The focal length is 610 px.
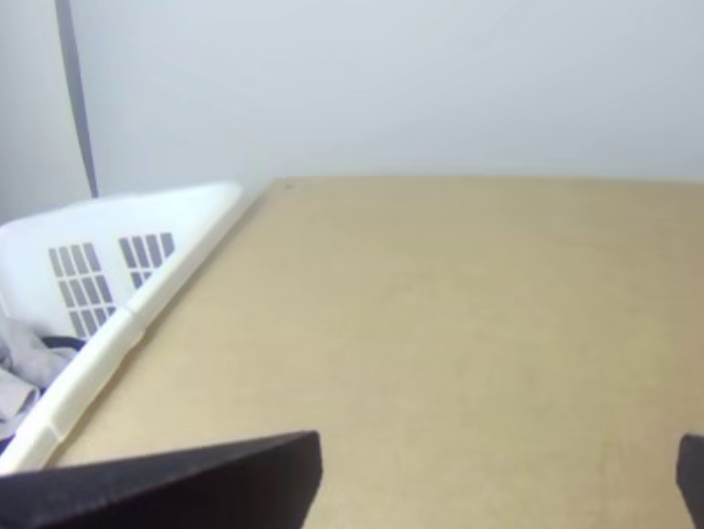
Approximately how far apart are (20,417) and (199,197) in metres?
0.288

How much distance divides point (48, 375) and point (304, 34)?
1.560 feet

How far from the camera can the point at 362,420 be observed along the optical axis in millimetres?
297

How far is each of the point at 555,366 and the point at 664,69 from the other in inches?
16.83

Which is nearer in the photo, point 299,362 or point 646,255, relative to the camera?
point 299,362

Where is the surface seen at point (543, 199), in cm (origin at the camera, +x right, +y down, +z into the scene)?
(16.3, -5.7, 50.2)

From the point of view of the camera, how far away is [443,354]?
0.334 metres

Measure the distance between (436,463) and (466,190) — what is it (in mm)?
324

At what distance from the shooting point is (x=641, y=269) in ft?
1.257

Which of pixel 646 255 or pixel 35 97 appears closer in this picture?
pixel 646 255

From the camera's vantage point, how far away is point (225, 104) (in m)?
0.750

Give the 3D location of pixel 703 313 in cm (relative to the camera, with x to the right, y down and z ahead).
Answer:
(21.6, 3.0, 32.9)

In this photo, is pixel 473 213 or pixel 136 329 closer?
pixel 136 329

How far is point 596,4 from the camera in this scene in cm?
55.6

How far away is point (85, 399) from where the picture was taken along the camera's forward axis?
324mm

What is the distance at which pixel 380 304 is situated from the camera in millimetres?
388

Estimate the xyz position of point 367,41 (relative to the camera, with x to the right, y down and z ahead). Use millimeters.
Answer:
(9, -252, 656)

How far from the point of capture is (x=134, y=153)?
2.732 ft

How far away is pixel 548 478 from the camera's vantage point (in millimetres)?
243

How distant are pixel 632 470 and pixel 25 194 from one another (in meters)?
1.009

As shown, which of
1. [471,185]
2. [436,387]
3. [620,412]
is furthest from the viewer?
[471,185]

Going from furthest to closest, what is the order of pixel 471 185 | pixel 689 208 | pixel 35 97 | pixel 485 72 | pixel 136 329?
1. pixel 35 97
2. pixel 485 72
3. pixel 471 185
4. pixel 689 208
5. pixel 136 329

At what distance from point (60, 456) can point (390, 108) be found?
0.521 m
